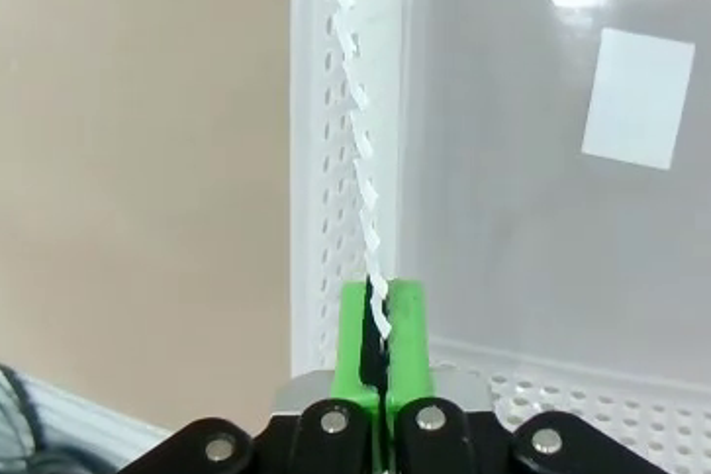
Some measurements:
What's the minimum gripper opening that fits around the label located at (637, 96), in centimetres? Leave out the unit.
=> 3.6
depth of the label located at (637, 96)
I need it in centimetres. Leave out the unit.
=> 25.9
